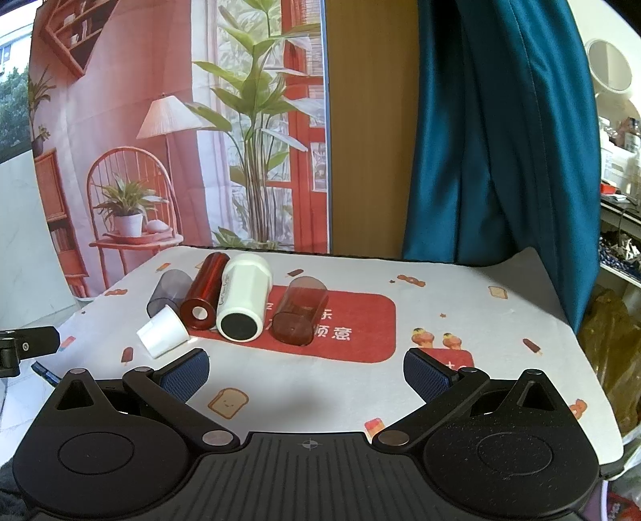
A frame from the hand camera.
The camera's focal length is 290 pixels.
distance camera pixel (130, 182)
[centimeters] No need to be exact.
Approx. 86 cm
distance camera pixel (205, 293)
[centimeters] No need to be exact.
Approx. 47 cm
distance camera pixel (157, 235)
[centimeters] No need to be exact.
Approx. 96 cm
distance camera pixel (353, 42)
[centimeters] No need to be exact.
Approx. 55 cm
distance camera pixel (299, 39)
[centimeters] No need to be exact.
Approx. 63 cm
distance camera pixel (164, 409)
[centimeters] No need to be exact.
Approx. 7 cm
